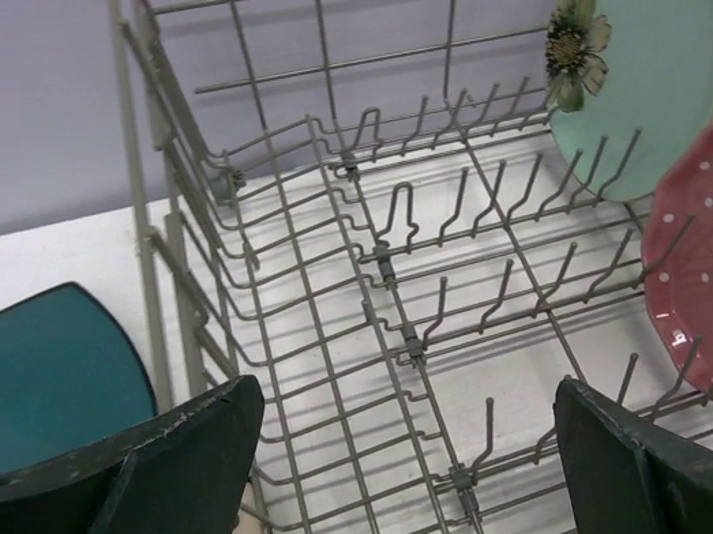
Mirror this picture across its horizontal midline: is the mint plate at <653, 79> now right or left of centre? right
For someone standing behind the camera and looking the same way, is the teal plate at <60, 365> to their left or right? left
